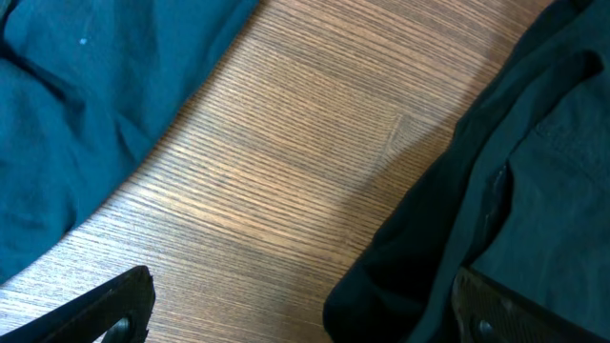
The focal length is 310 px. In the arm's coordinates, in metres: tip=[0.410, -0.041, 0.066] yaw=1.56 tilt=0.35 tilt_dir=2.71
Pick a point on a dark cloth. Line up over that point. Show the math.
Dark cloth: pixel (496, 171)
Going straight down, the gripper lands at: (282, 214)
Error right in the picture ≈ 0.120 m
Error up in the picture ≈ 0.024 m
Picture right, in the arm's axes = (cos(yaw), sin(yaw)) = (cos(1.56), sin(1.56)) = (0.011, 1.000)
Picture up, in the arm's axes = (-sin(yaw), cos(yaw)) = (-1.000, 0.011)
Move = error right × picture right + error up × picture up = 0.120 × (0.011, 1.000) + 0.024 × (-1.000, 0.011) = (-0.023, 0.120) m
Goal = tip + move = (0.410, -0.041) + (-0.023, 0.120) = (0.387, 0.079) m
Distance to move = √((-0.023)² + 0.120²) = 0.122 m
Lined up before the move (within 0.02 m)? 0.122 ≥ 0.02, so no
